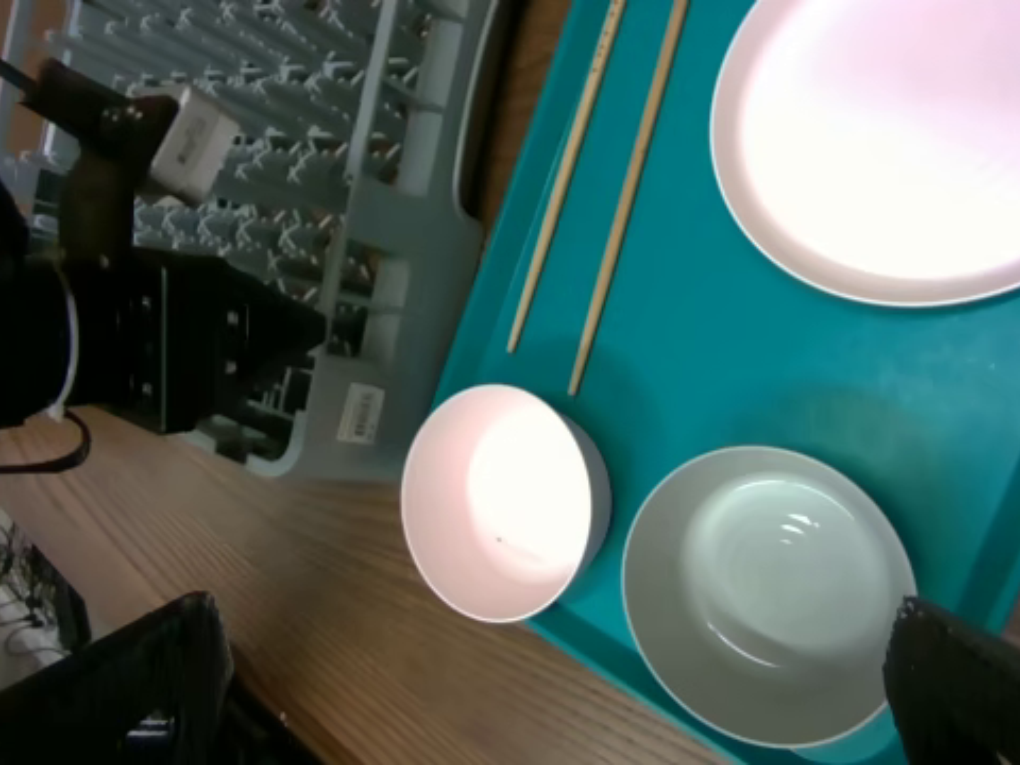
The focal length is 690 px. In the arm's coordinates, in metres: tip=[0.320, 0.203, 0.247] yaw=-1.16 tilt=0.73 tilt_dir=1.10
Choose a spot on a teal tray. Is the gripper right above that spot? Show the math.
Teal tray: at (944, 400)
Where the gripper would land: (826, 512)
Offset right in the image ≈ 0.048 m
Offset up in the image ≈ 0.049 m
Image right, in the arm's axes = (cos(yaw), sin(yaw)) = (cos(-1.16), sin(-1.16)) = (0.399, -0.917)
Image up, in the arm's axes = (-sin(yaw), cos(yaw)) = (0.917, 0.399)
Move = offset right * image right + offset up * image up = 0.048 * (0.399, -0.917) + 0.049 * (0.917, 0.399) = (0.064, -0.024) m
Target = tip + move = (0.320, 0.203) + (0.064, -0.024) = (0.384, 0.179) m
Distance to move = sqrt(0.064^2 + (-0.024)^2) = 0.068 m
Lined up (within 0.02 m)? 0.068 >= 0.02, so no
